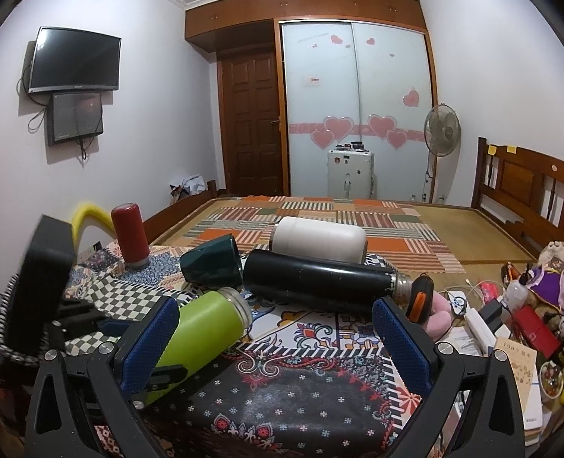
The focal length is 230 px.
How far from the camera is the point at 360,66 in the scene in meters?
1.678

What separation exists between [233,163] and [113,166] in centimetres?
178.4

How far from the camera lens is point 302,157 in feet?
7.051

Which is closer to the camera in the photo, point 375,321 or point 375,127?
point 375,321

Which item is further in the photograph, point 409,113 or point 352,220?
point 409,113

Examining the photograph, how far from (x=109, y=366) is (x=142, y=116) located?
1987mm

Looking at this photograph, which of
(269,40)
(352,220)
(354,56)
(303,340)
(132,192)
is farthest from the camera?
(269,40)

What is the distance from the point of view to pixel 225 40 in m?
1.969

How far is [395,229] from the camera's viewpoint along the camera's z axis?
3.120 ft

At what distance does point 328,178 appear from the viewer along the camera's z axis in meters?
1.856

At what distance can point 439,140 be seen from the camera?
135.9 cm

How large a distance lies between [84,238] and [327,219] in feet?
4.647

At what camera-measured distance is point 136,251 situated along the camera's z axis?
37.4cm

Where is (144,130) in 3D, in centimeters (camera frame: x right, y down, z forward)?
(-109.7, -80.3, 150.1)

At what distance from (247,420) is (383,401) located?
121 millimetres

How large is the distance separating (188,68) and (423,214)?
260.5 cm

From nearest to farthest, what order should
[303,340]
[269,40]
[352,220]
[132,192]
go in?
[303,340], [352,220], [132,192], [269,40]

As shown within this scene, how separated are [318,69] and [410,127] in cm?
102.5

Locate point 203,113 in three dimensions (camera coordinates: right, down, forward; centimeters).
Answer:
(-93.2, -139.4, 241.5)

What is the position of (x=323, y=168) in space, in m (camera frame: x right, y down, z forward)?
(0.403, -0.581, 2.147)

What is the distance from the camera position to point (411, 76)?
159.0cm

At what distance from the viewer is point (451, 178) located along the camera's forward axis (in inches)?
63.00

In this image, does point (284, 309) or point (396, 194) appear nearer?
point (284, 309)
